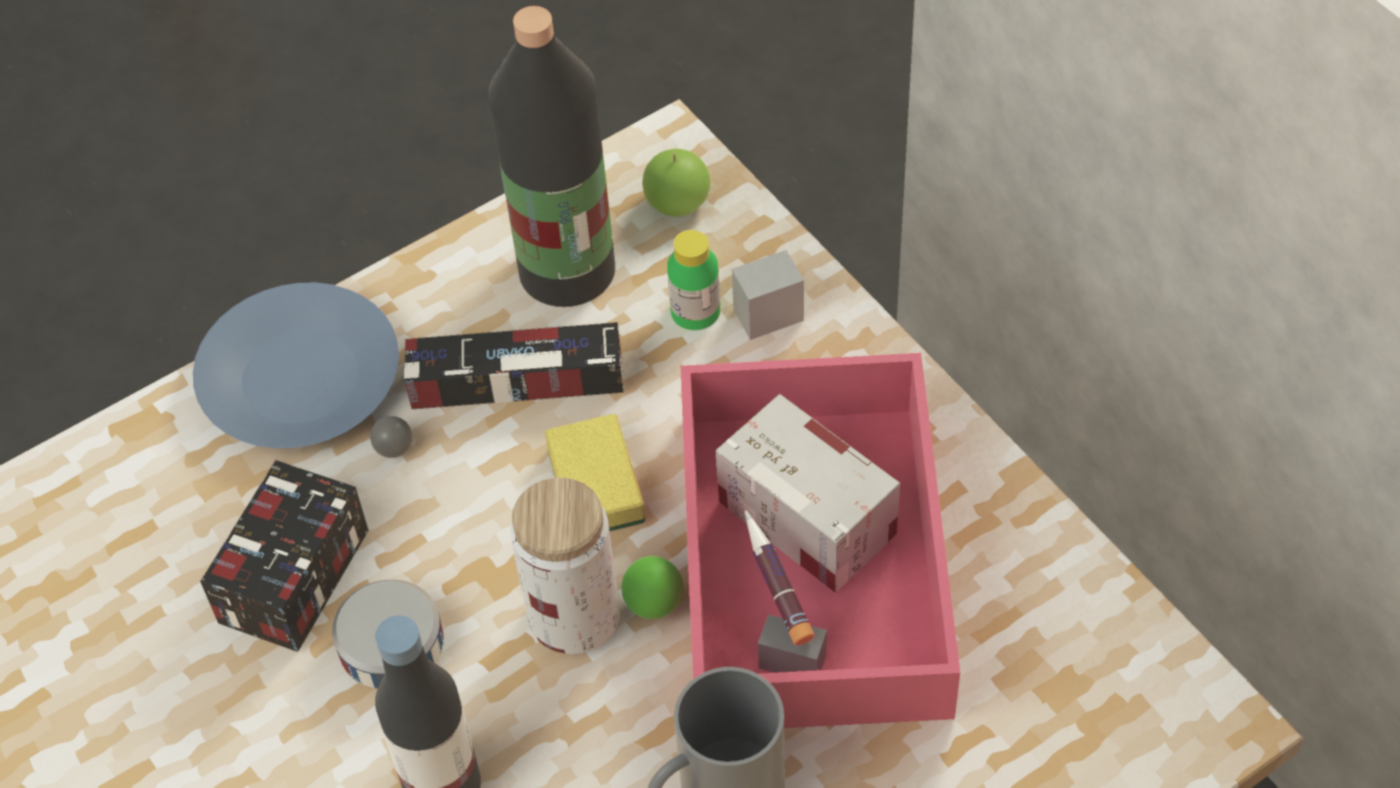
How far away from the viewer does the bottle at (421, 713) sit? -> Around 1.5 metres
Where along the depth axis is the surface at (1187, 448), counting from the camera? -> Around 2.2 metres
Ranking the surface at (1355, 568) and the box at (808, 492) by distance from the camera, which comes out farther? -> The surface at (1355, 568)
